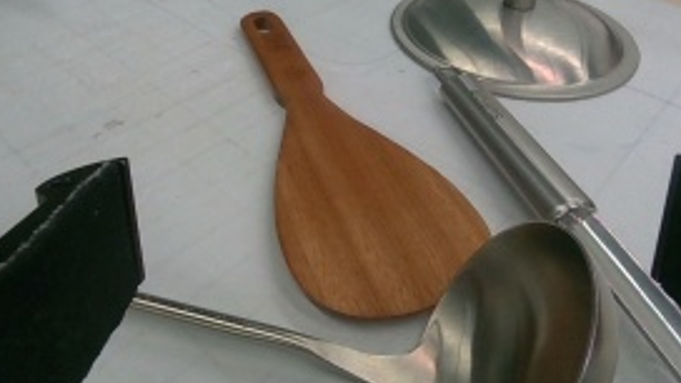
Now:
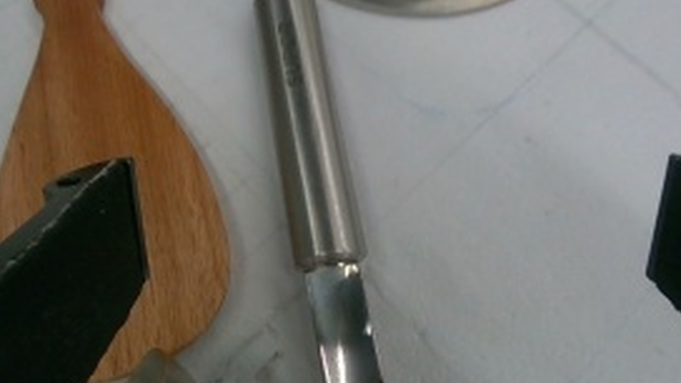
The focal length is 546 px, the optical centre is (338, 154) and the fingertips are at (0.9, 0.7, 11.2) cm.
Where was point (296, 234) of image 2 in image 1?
[535, 200]
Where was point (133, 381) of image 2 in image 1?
[440, 303]
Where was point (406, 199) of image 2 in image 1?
[598, 190]
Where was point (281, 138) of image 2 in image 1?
[494, 156]
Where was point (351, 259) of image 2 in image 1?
[585, 209]
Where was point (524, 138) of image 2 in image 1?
[661, 162]
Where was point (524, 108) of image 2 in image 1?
[651, 145]
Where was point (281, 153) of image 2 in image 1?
[497, 165]
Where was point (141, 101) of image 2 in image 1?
[375, 140]
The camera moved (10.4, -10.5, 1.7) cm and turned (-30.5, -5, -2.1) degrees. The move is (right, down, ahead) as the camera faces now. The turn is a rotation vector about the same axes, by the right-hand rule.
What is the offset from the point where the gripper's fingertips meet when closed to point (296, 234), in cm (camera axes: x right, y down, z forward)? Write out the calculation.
Match in image 1: (535, 200)
Lens distortion: small
Without the rotation = (535, 200) rotated by (30.5, 5, 2.1) degrees = (620, -103)
Parallax in y = -103 - 234 = -337 px
Pixels from centre = -103 - 154 = -257 px
Depth = (focal length * move down - pixels from centre * move ahead) / parallax = (546 * (-10.5) - (-257) * 1.7) / (-337) = (-5733 - (-436.9)) / (-337) = -5296.1 / (-337) = 15.7 cm
Right of the camera = (x - centre x) * depth / focal length = (296 - 338) * 15.7 / 546 = -1.2 cm
Down from the camera = (y - centre y) * depth / focal length = (234 - 154) * 15.7 / 546 = 2.3 cm
From the fingertips = (right, down, depth) - fingertips = (-1.2, 2.3, 15.7) - (0.9, 0.7, 11.2) = (-2.1, 1.6, 4.5) cm
Would the fingertips close on that exact spot? no
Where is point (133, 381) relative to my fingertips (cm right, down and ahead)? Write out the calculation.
Match in image 1: (440, 303)
Lens distortion: small
Without the rotation = (440, 303) rotated by (30.5, 5, 2.1) degrees = (491, 10)
Parallax in y = 10 - 381 = -371 px
Pixels from centre = 10 - 154 = -144 px
Depth = (focal length * move down - pixels from centre * move ahead) / parallax = (546 * (-10.5) - (-144) * 1.7) / (-371) = (-5733 - (-244.8)) / (-371) = -5488.2 / (-371) = 14.8 cm
Right of the camera = (x - centre x) * depth / focal length = (133 - 338) * 14.8 / 546 = -5.6 cm
Down from the camera = (y - centre y) * depth / focal length = (381 - 154) * 14.8 / 546 = 6.2 cm
From the fingertips = (right, down, depth) - fingertips = (-5.6, 6.2, 14.8) - (0.9, 0.7, 11.2) = (-6.5, 5.5, 3.6) cm
Would the fingertips close on that exact spot? no
